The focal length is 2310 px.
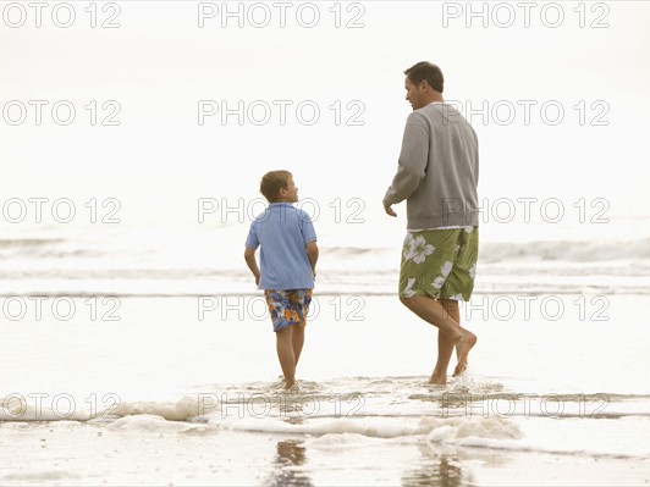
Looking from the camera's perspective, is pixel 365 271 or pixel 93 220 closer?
pixel 365 271

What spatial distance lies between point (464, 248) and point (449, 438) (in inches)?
152

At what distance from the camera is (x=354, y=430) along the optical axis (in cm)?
1017

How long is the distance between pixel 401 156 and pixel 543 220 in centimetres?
4911

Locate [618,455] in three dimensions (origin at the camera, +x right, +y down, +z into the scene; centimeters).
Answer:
(113, 82, 887)

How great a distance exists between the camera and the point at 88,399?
41.1 feet

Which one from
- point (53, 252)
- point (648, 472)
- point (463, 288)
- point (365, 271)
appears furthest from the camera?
point (53, 252)

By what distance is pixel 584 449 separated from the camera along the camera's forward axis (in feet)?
29.9

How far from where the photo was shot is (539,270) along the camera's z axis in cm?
4695

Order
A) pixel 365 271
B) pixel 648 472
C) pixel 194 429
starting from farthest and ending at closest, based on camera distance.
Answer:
pixel 365 271, pixel 194 429, pixel 648 472

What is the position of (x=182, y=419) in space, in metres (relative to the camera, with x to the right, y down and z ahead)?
(-0.69, 0.86, 11.26)

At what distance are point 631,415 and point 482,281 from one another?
92.7ft

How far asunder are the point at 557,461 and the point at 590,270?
37494 mm

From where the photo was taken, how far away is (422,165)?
12.9 meters

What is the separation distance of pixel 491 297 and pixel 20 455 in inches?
891

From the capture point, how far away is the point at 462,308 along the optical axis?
1050 inches

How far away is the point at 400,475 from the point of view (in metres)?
8.26

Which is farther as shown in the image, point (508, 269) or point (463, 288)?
point (508, 269)

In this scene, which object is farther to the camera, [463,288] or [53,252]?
[53,252]

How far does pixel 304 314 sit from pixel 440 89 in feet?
5.91

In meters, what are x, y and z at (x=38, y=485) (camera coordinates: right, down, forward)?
(-1.00, 0.84, 8.02)

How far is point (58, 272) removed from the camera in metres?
47.0

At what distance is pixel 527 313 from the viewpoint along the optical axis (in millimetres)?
25085
